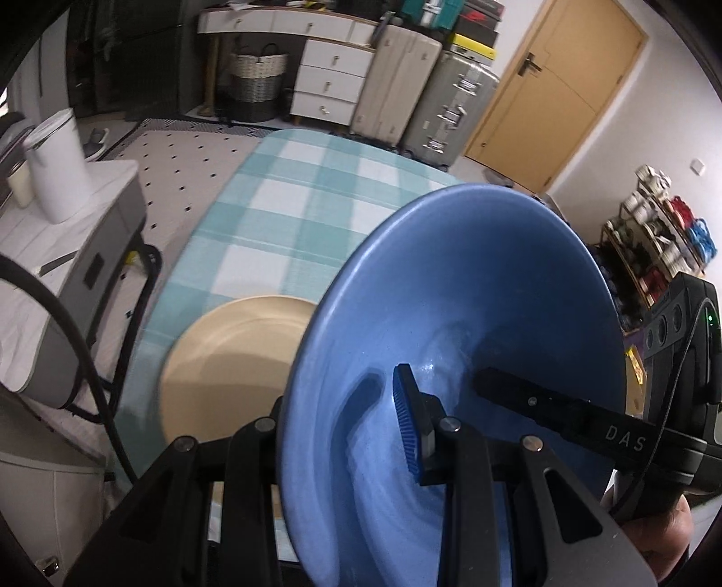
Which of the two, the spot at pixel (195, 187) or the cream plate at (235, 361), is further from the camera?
The spot at pixel (195, 187).
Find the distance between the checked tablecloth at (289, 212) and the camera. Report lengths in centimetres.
Approx. 35.8 cm.
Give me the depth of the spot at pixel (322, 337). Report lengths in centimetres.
Approx. 6.8 cm.
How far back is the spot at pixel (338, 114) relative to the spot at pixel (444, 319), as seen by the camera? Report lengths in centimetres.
Approx. 110.6 cm.
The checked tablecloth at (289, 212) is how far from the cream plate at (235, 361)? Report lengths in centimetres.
Approx. 21.8 cm.
